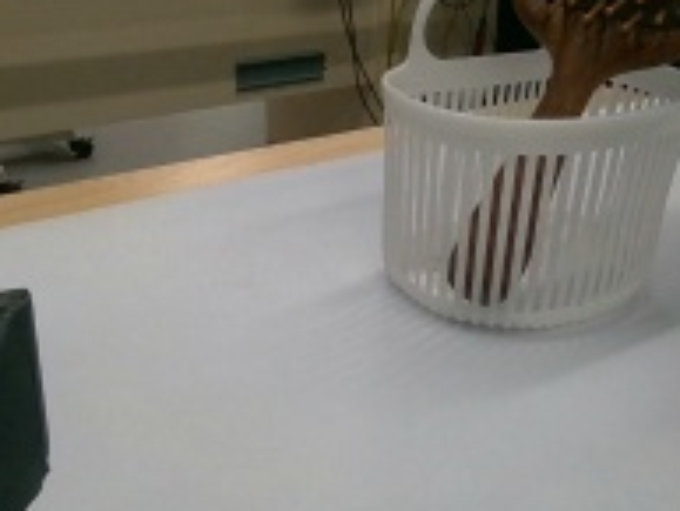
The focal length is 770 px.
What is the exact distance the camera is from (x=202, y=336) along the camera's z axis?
0.313 m

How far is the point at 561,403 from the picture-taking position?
0.920 ft

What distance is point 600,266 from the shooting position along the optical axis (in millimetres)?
311

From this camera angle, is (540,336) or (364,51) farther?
(364,51)

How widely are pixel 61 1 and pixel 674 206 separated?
1179mm

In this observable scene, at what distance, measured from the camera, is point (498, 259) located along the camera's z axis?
30.4 centimetres

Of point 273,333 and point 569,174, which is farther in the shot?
point 273,333

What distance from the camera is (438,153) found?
29.3 cm

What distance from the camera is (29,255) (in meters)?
0.371

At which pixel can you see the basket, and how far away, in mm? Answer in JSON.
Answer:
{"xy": [561, 227], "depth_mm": 297}

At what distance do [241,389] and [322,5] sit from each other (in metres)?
1.409

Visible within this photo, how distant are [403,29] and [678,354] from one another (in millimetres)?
1474

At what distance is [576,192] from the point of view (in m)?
0.290

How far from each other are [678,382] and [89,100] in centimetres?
133.5

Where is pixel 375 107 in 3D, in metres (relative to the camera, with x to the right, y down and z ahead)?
(0.079, -0.337, 1.752)

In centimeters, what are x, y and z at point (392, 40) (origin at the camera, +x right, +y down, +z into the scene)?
(11.5, -47.2, 168.8)

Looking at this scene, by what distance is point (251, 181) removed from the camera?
1.520ft

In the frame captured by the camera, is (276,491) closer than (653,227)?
Yes
